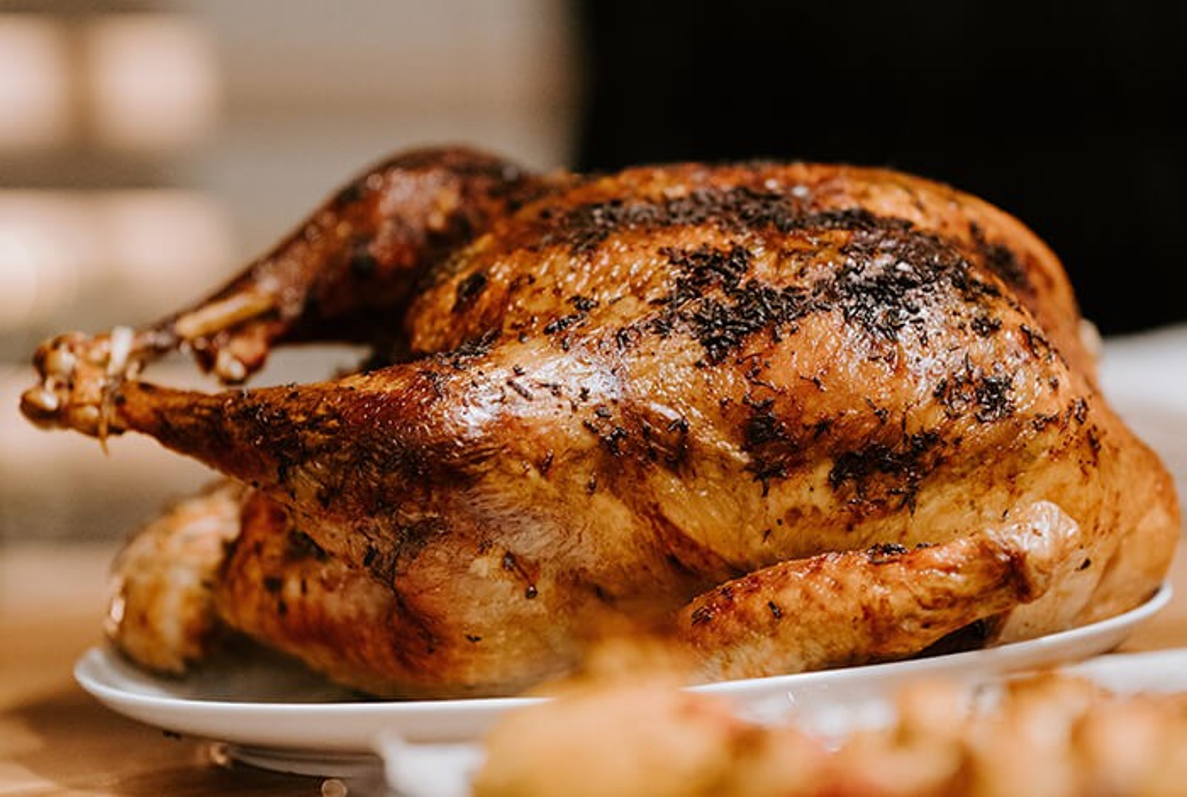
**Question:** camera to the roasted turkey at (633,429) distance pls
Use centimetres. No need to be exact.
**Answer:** The depth is 75 cm.

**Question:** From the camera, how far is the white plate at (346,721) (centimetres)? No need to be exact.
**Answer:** Around 72 cm.

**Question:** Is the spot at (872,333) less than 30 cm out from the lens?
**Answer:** nope

